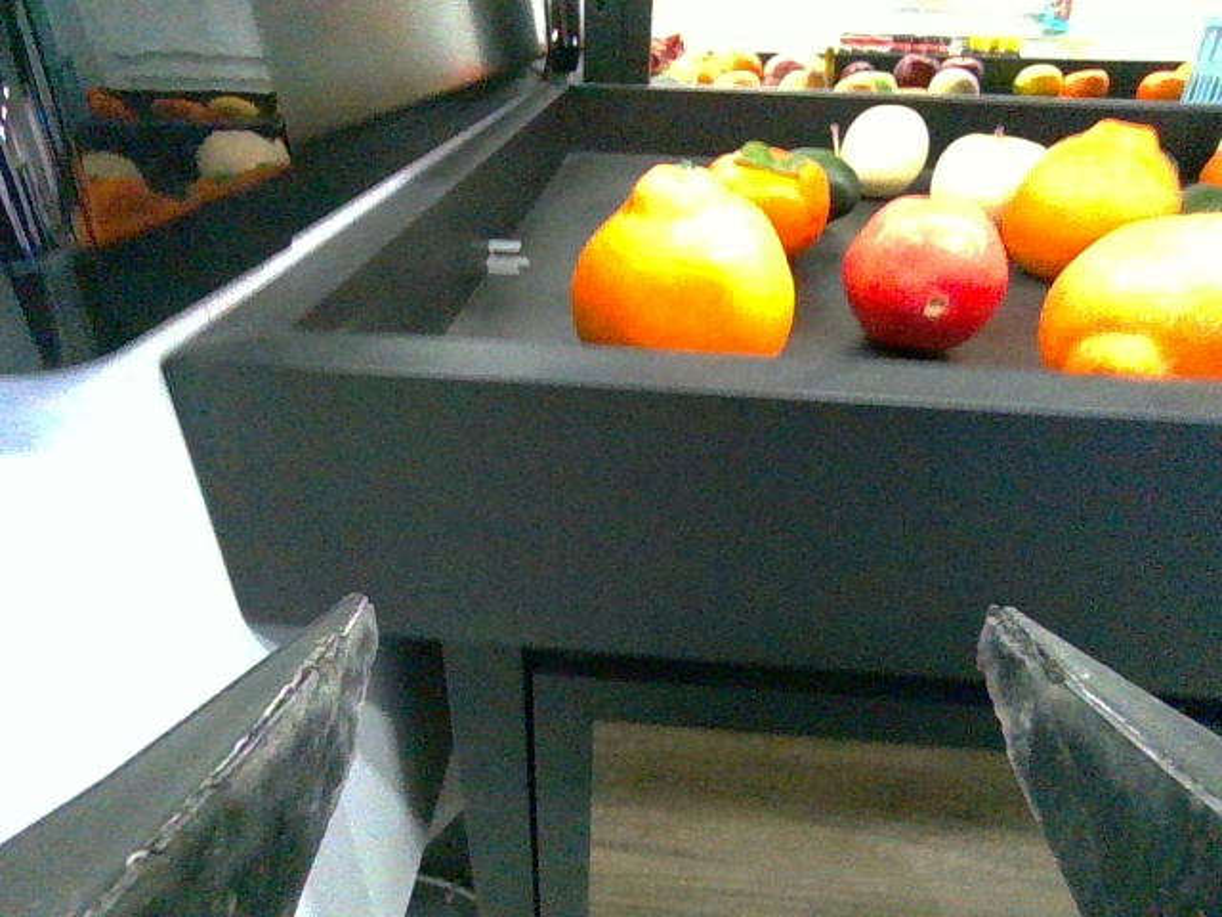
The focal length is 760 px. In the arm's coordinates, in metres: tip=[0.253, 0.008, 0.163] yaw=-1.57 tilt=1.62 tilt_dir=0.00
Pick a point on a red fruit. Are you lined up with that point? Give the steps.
Red fruit: pixel (927, 268)
Spot straight below the gripper: (668, 718)
Offset right in the image ≈ 0.133 m
Offset up in the image ≈ 0.256 m
Image right, in the arm's axes = (cos(yaw), sin(yaw)) = (cos(-1.57), sin(-1.57)) = (0.001, -1.000)
Image up, in the arm's axes = (-sin(yaw), cos(yaw)) = (1.000, 0.001)
Move = offset right × image right + offset up × image up = 0.133 × (0.001, -1.000) + 0.256 × (1.000, 0.001) = (0.256, -0.133) m
Goal = tip + move = (0.253, 0.008) + (0.256, -0.133) = (0.509, -0.125) m
Distance to move = √(0.256² + (-0.133)²) = 0.288 m
Lined up (within 0.02 m)? 0.288 ≥ 0.02, so no
